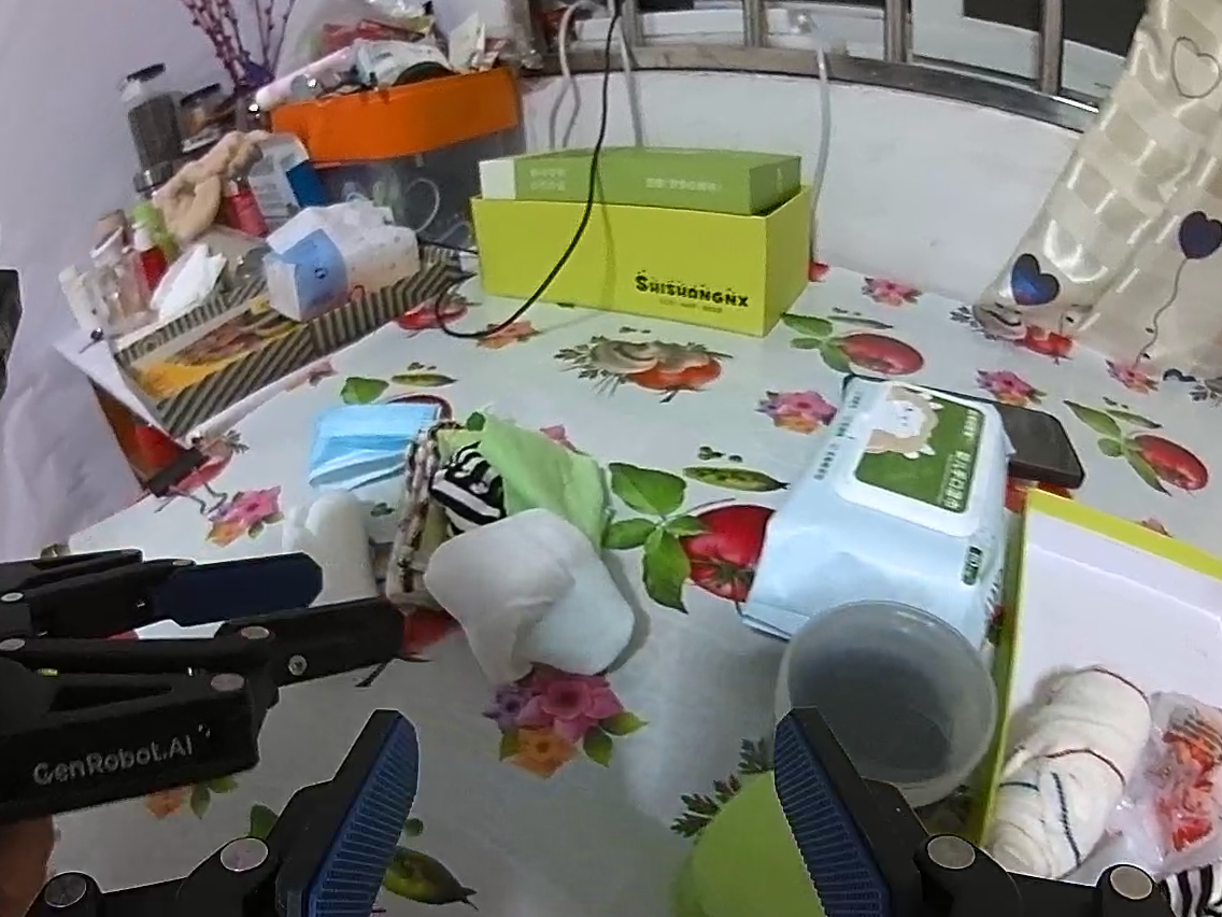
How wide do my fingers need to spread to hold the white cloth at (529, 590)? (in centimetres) 6.0 centimetres
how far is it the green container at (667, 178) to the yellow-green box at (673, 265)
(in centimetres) 7.0 centimetres
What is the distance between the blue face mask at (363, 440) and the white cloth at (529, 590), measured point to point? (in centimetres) 18.8 centimetres
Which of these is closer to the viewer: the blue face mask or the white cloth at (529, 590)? the white cloth
